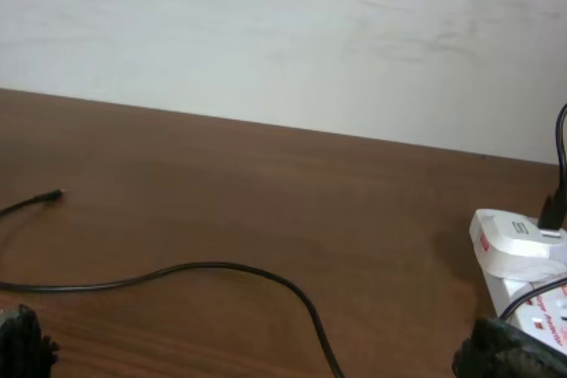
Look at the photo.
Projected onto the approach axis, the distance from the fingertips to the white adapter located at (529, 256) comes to 20.0 cm.
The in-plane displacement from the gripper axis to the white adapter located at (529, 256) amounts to 19.8 cm right and 12.1 cm down.
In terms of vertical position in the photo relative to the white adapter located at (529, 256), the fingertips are further down.
